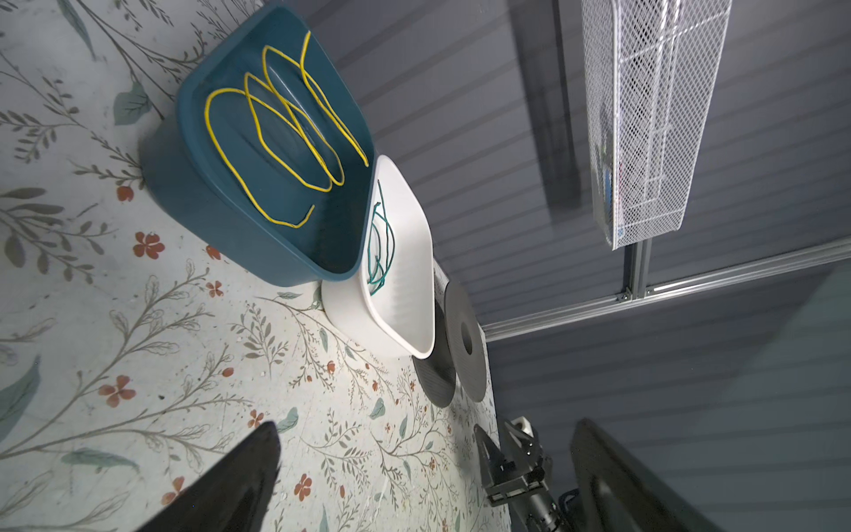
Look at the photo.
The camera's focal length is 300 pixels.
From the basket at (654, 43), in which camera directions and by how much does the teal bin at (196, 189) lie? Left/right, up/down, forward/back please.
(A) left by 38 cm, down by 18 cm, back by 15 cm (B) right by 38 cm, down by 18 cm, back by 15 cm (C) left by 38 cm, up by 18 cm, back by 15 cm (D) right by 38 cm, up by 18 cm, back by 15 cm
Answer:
A
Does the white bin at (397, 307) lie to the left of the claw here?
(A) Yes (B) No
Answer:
A
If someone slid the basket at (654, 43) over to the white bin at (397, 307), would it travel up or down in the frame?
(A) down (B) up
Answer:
A
